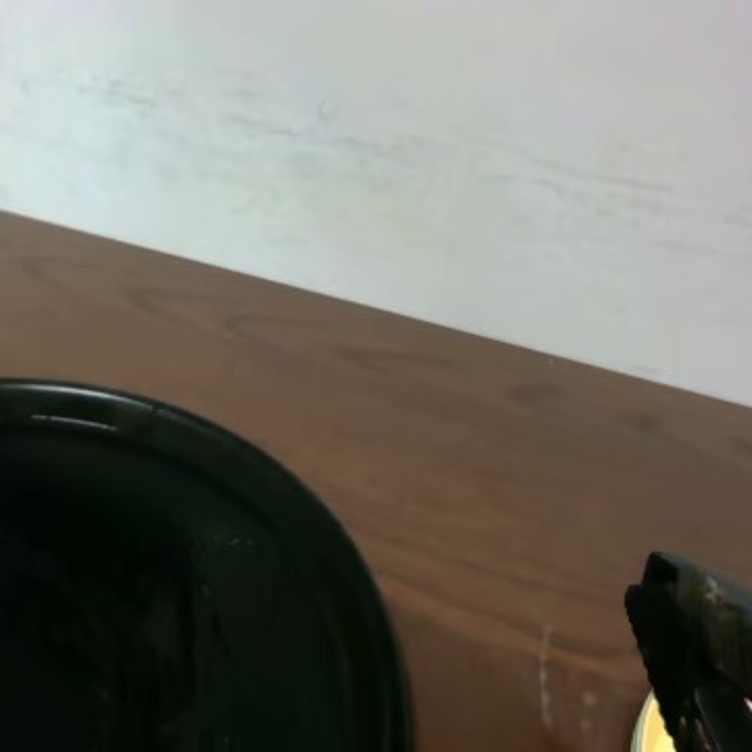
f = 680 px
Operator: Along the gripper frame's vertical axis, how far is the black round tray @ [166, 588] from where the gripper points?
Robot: Down: 0.143 meters
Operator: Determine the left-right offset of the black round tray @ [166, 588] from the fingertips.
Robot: Left: 0.053 meters
